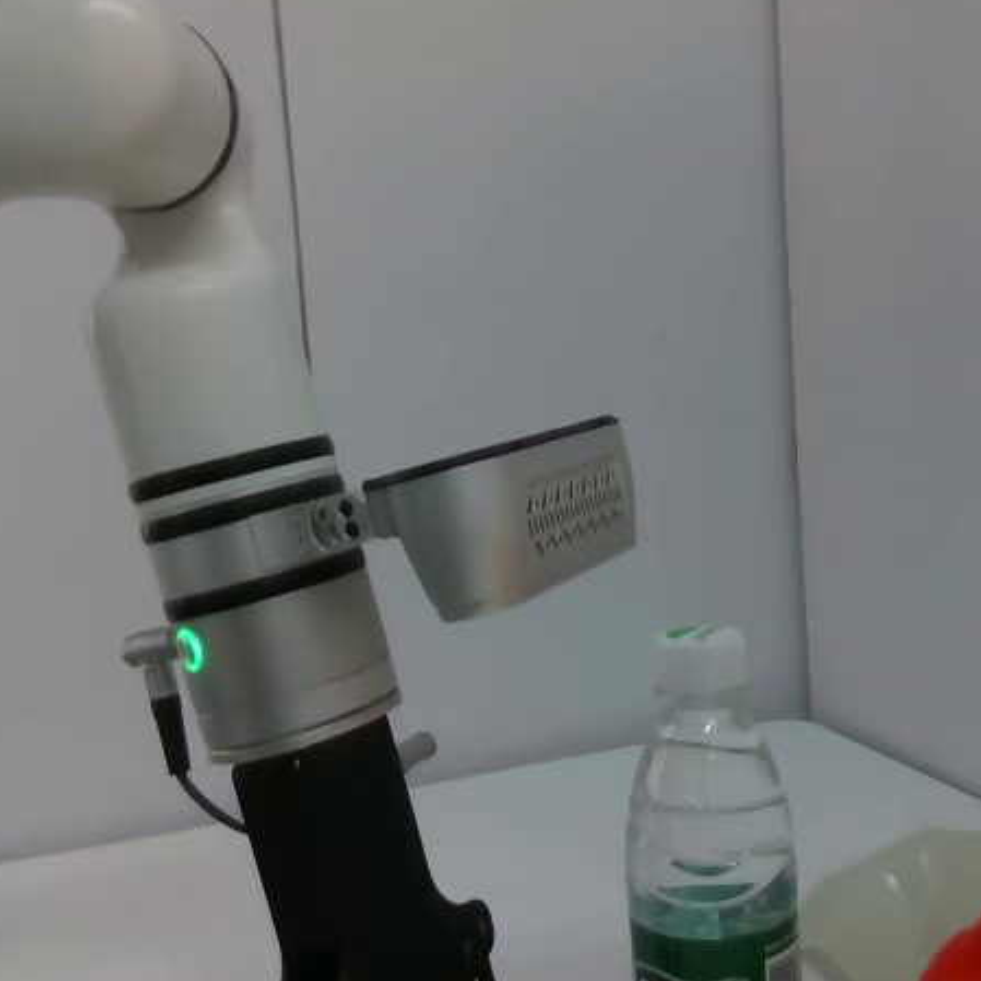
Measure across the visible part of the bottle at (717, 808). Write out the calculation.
Real span ≈ 5.5 cm
Opposite edges: (629, 812), (786, 806)
Span in pixels = √((786 − 629)² + (812 − 806)²) = 157 px
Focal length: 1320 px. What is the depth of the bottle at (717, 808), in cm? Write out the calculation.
Depth = focal length × real span / span in pixels = 1320 × 5.5 / 157 = 46.2 cm
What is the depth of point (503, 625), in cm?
90.3
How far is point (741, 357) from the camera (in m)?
0.962
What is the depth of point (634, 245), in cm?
92.2
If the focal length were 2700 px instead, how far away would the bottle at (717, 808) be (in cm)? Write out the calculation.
Depth = focal length × real span / span in pixels = 2700 × 5.5 / 157 = 94.6 cm
